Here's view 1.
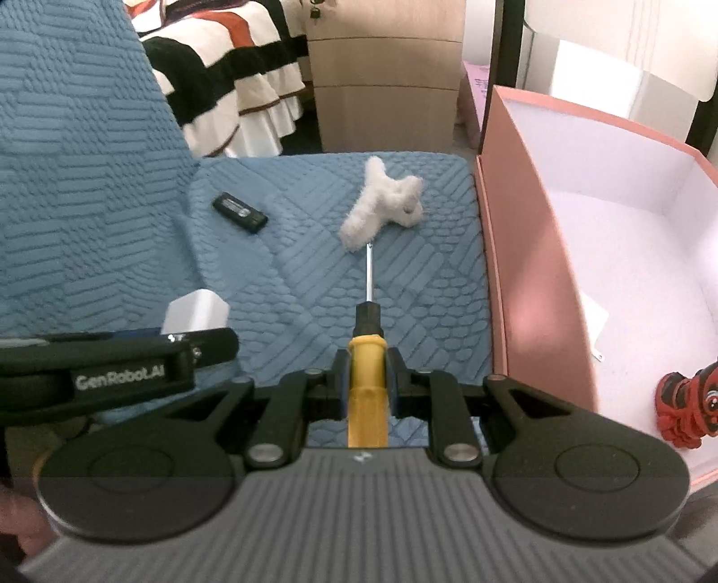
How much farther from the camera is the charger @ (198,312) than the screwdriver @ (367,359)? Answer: Around 1.6 inches.
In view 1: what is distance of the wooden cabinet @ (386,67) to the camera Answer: Around 29.8 inches.
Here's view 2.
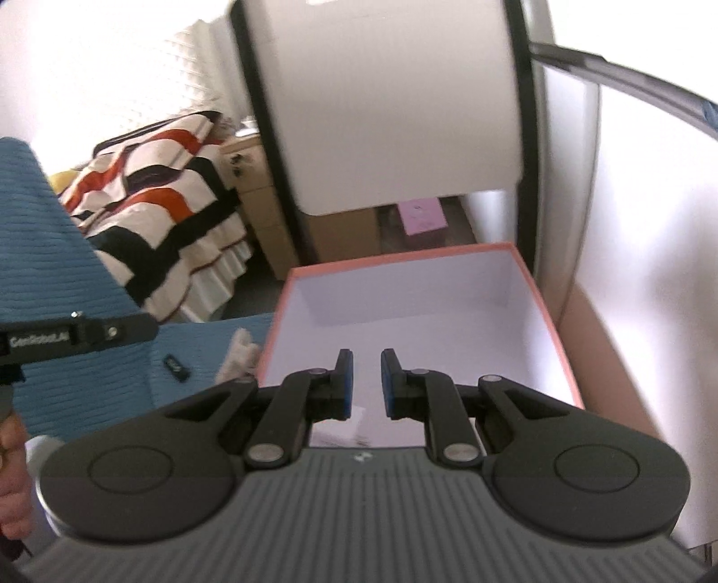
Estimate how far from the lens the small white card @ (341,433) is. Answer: Around 13.6 inches.
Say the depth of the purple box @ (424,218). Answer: Around 47.7 inches.
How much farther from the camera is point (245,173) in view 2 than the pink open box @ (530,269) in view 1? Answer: 30.6 inches.
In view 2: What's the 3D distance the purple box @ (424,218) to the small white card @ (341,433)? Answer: Around 38.9 inches.
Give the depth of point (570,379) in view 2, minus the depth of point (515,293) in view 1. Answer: 1.8 inches.
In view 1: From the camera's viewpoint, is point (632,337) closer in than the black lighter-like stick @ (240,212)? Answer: Yes.
